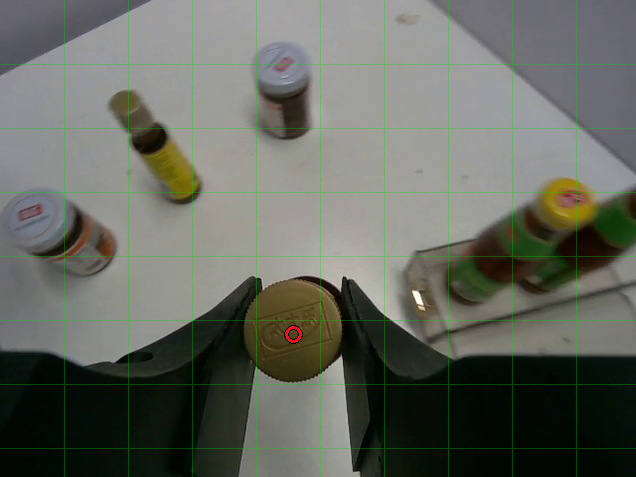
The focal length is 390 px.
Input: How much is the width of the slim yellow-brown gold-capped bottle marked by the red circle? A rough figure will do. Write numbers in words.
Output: Twenty-seven millimetres.
